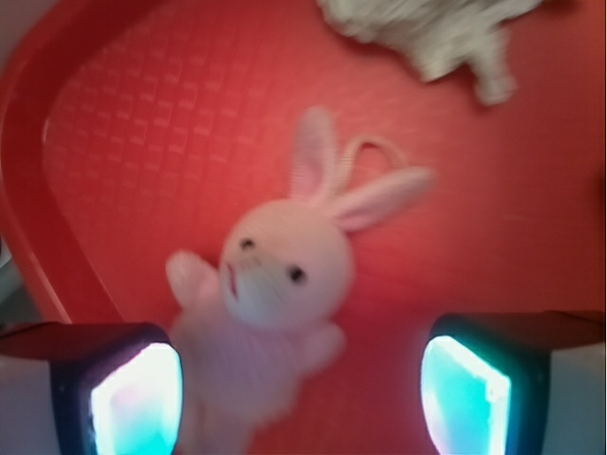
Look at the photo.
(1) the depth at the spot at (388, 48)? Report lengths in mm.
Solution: I'd estimate 101 millimeters.
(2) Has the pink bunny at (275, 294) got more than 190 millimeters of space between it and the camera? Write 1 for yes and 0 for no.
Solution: 0
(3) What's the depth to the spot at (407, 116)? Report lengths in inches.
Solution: Depth: 4.0 inches.
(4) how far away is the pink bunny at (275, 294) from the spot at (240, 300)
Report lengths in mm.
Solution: roughly 9 millimeters
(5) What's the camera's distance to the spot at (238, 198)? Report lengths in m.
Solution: The depth is 0.111 meters.
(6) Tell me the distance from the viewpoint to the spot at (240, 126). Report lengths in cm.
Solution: Roughly 10.9 centimeters.
